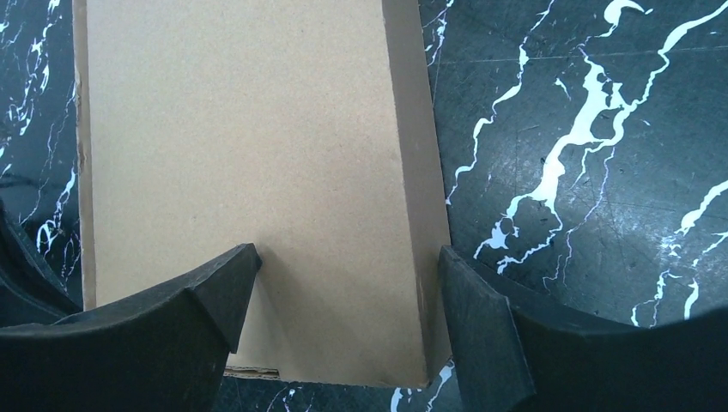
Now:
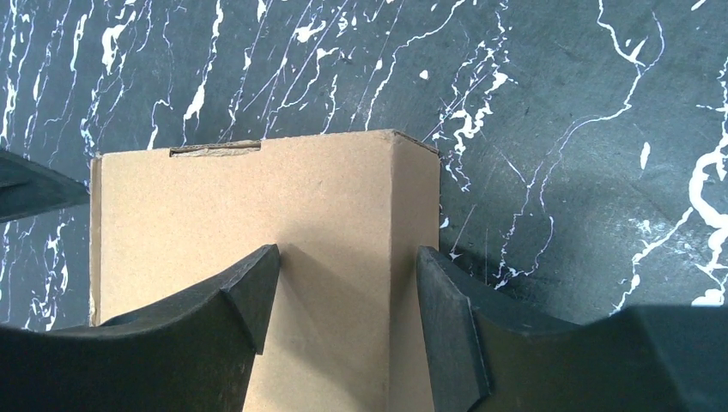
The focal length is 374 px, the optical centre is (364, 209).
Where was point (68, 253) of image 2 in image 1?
[52, 53]
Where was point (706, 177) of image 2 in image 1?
out of view
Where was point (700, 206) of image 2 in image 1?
out of view
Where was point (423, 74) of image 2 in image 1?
out of view
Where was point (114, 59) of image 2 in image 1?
out of view
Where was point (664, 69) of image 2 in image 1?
out of view
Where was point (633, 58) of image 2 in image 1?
out of view
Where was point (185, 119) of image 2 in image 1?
out of view
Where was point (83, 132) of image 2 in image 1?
out of view
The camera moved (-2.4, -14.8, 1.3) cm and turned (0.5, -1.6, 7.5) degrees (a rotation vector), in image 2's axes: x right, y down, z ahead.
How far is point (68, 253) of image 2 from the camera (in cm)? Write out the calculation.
In image 1: (52, 53)
Lens distortion: small
Corrected for the turn = (52, 53) rotated by (-0.5, 1.6, -7.5) degrees = (53, 101)
Disparity in y = 101 - 253 = -152 px
Pixels from centre = 101 - 209 = -108 px
Depth = (focal length * move down - pixels from centre * move ahead) / disparity = (374 * (-14.8) - (-108) * 1.3) / (-152) = (-5535.2 - (-140.4)) / (-152) = -5394.8 / (-152) = 35.5 cm
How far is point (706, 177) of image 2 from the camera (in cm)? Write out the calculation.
In image 1: out of view, so can't triangulate
Depth by eye: about 13.8 cm
